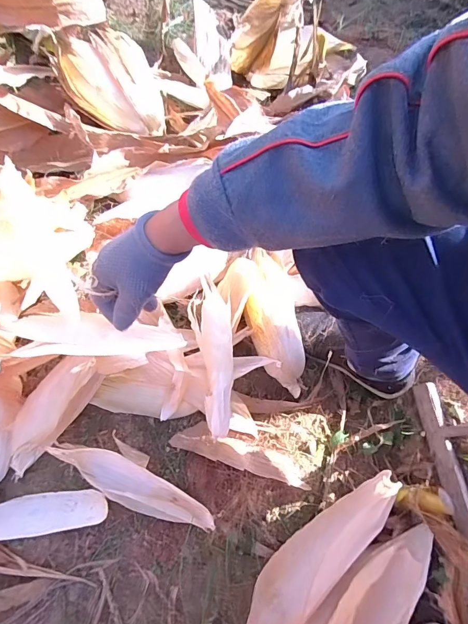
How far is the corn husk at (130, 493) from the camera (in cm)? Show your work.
Endpoints: (60, 447), (210, 530)
Physical size ≈ 23.6 cm
Size in pixels = √((210 − 60)² + (530 − 447)²) = 171 px
Focal length ≈ 370 px
Depth = focal length × physical size / size in pixels = 370 × 23.6 / 171 = 51.1 cm
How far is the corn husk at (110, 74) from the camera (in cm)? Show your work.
Endpoints: (108, 26), (109, 129)
Physical size ≈ 20.5 cm
Size in pixels = √((109 − 108)² + (129 − 26)²) = 103 px
Depth = focal length × physical size / size in pixels = 370 × 20.5 / 103 = 73.6 cm
